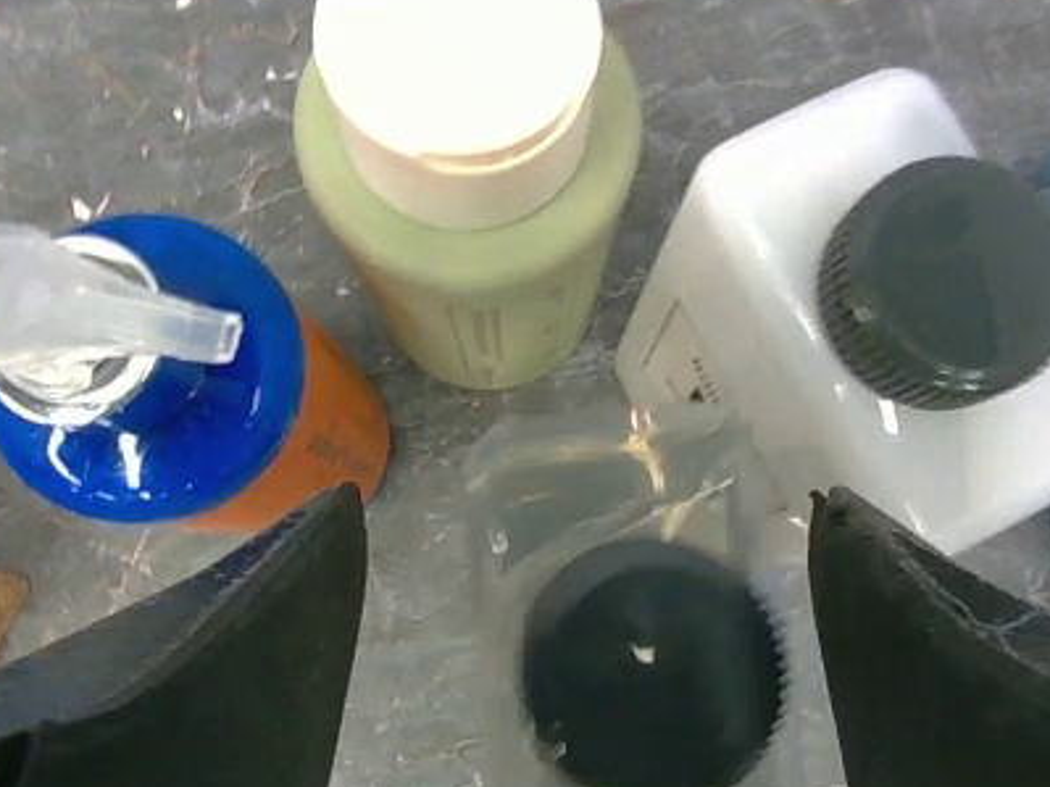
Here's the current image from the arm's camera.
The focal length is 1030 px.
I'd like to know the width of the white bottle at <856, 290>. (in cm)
Around 7.6 centimeters
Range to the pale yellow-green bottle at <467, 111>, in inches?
Around 6.5 inches
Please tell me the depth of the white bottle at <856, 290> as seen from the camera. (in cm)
Around 14.2 centimeters
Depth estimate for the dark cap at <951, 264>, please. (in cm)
Around 14.3 centimeters
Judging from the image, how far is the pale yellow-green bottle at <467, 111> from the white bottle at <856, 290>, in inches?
Around 2.7 inches
